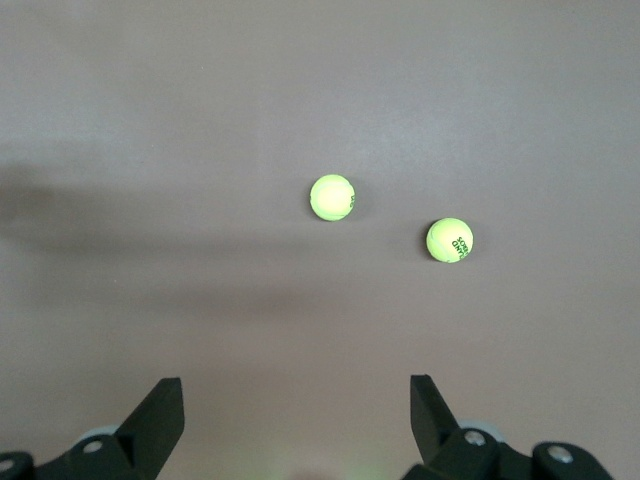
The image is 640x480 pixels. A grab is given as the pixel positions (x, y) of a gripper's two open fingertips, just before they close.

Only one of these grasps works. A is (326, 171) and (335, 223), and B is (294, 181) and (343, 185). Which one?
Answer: A

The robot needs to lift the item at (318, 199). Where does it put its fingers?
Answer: [[306, 186], [358, 208]]

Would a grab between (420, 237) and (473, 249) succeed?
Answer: Yes

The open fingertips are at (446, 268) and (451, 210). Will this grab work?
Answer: Yes

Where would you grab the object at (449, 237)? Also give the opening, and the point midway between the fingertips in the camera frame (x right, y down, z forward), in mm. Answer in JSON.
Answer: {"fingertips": [[433, 264], [462, 214]], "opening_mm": 87, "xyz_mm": [191, -3, 589]}

